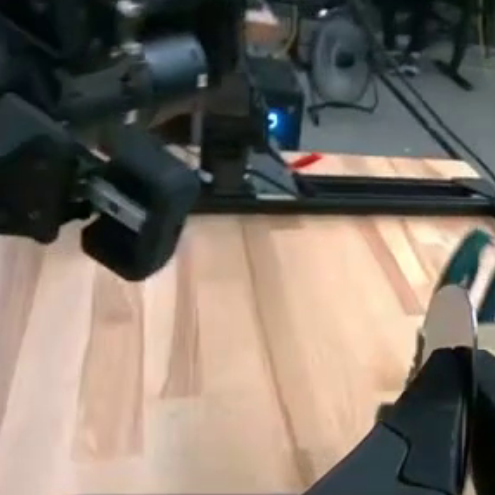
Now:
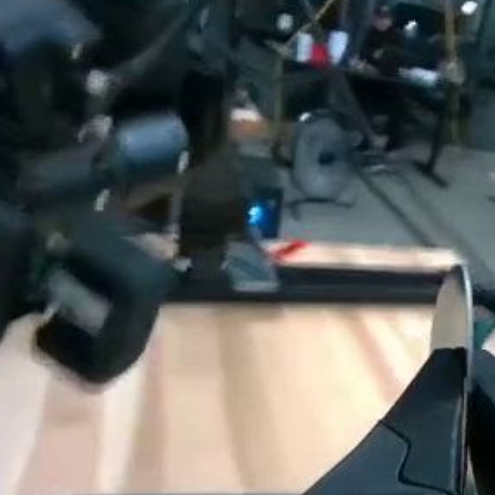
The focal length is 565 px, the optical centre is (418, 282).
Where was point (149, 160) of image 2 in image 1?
[172, 79]
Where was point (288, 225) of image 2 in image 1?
[308, 131]
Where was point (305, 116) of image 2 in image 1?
[323, 13]
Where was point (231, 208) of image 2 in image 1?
[248, 123]
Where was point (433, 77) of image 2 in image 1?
out of view
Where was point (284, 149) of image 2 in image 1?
[302, 50]
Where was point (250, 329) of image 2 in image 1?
[272, 237]
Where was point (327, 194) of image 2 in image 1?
[347, 98]
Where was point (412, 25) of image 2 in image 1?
out of view
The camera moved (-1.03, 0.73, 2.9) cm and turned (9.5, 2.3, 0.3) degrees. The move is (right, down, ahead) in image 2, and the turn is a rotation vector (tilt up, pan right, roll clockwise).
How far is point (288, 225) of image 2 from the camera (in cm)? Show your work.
Match in image 1: (308, 131)
Lens distortion: small
Without the rotation = (308, 131) rotated by (-9.5, -2.3, -0.3) degrees = (287, 228)
Disparity in y = 228 - 225 = 3 px, too small to triangulate
Depth by eye ≈ 308.7 cm
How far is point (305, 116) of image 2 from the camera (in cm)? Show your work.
Match in image 1: (323, 13)
Lens distortion: small
Without the rotation = (323, 13) rotated by (-9.5, -2.3, -0.3) degrees = (305, 119)
Disparity in y = 119 - 116 = 3 px, too small to triangulate
Depth by eye ≈ 331.2 cm
